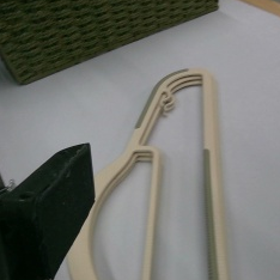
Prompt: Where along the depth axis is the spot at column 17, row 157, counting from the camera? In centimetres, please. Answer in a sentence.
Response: I'd say 29.1 centimetres.

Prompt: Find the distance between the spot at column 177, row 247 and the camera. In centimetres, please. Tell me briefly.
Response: Somewhere near 20.7 centimetres.

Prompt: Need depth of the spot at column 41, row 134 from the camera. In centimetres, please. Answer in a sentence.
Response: It's roughly 30.8 centimetres from the lens.

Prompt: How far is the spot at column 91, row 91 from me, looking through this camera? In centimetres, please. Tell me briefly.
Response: 35.0 centimetres from the camera.

